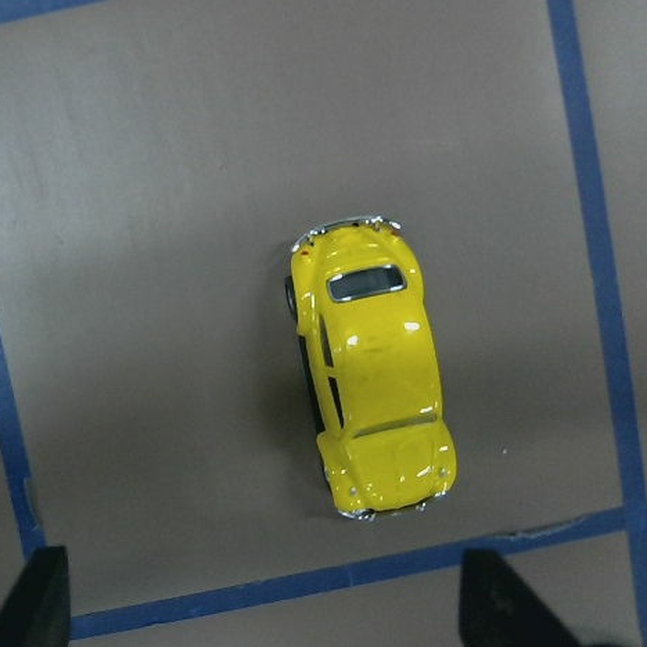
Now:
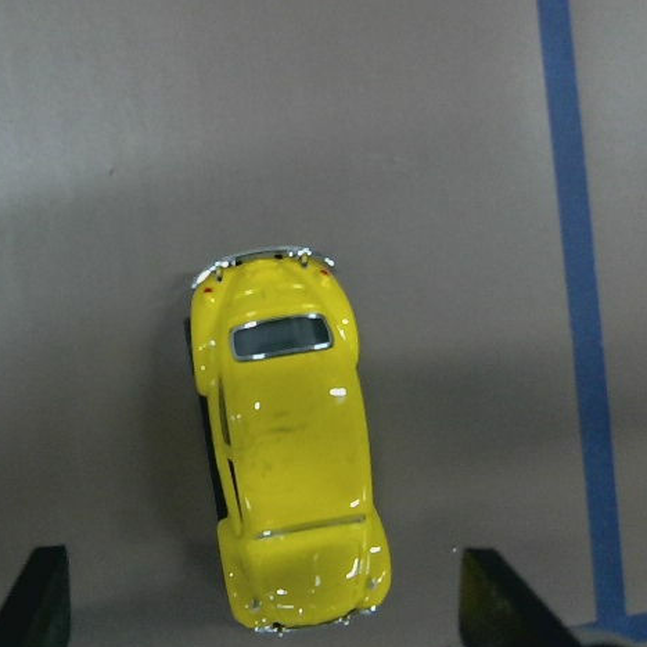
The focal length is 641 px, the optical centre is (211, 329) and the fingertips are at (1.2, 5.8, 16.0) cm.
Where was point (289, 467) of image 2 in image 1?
[379, 378]
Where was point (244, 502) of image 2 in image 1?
[346, 411]
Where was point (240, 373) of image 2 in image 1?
[337, 311]
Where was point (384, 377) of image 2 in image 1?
[444, 335]
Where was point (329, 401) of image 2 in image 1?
[404, 330]
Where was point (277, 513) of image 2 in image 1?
[371, 414]
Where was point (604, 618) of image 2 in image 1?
[629, 502]
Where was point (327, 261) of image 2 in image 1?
[395, 225]
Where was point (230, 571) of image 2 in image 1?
[332, 470]
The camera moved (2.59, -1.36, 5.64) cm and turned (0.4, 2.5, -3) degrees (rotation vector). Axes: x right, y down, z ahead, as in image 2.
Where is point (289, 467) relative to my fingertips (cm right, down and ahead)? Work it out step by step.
Match in image 1: (379, 378)
Lens distortion: small
Corrected for the turn = (379, 378) rotated by (-0.4, -2.5, 3) degrees = (347, 390)
Shift in y = 390 - 467 = -77 px
Pixels from centre = 390 - 329 = 61 px
Depth = (focal length × move down - pixels from centre × move ahead) / shift = (641 × (-1.36) - 61 × 5.64) / (-77) = (-871.76 - 344.04) / (-77) = -1215.8 / (-77) = 15.8 cm
Right of the camera = (x - centre x) × depth / focal length = (289 - 211) × 15.8 / 641 = 1.9 cm
Down from the camera = (y - centre y) × depth / focal length = (467 - 329) × 15.8 / 641 = 3.4 cm
Offset = (right, down, depth) - fingertips = (1.9, 3.4, 15.8) - (1.2, 5.8, 16.0) = (0.7, -2.4, -0.2) cm
Between the fingers? no
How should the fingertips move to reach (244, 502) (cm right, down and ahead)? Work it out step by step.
Match in image 1: (346, 411)
Lens distortion: small
Corrected for the turn = (346, 411) rotated by (-0.4, -2.5, 3) degrees = (313, 421)
Shift in y = 421 - 502 = -81 px
Pixels from centre = 421 - 329 = 92 px
Depth = (focal length × move down - pixels from centre × move ahead) / shift = (641 × (-1.36) - 92 × 5.64) / (-81) = (-871.76 - 518.88) / (-81) = -1390.64 / (-81) = 17.2 cm
Right of the camera = (x - centre x) × depth / focal length = (244 - 211) × 17.2 / 641 = 0.9 cm
Down from the camera = (y - centre y) × depth / focal length = (502 - 329) × 17.2 / 641 = 4.6 cm
Offset = (right, down, depth) - fingertips = (0.9, 4.6, 17.2) - (1.2, 5.8, 16.0) = (-0.3, -1.2, 1.2) cm
Between the fingers? maybe
